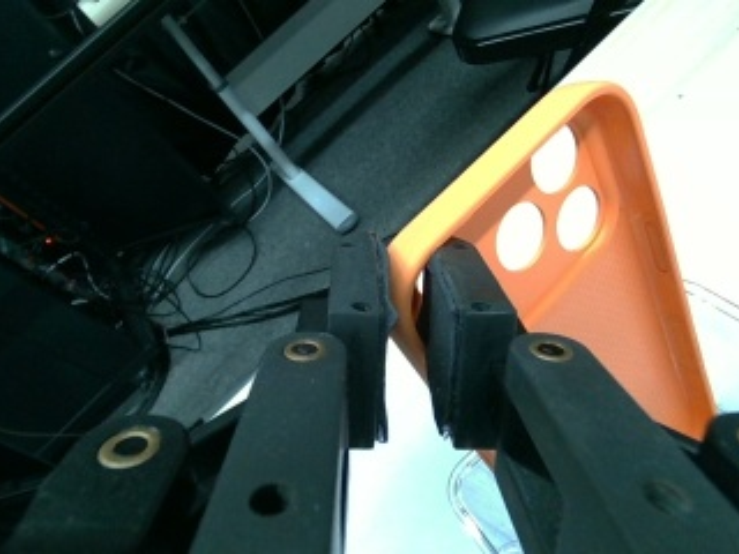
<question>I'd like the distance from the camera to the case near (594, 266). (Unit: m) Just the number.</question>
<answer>0.17</answer>
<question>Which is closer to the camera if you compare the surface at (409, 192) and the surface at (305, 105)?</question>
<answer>surface at (409, 192)</answer>
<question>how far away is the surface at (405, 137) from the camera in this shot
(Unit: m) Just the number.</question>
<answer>1.48</answer>
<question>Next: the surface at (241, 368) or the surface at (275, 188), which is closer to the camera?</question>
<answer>surface at (241, 368)</answer>
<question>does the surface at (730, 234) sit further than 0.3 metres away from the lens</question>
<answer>Nope.</answer>
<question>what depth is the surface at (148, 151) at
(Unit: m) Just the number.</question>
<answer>1.37</answer>
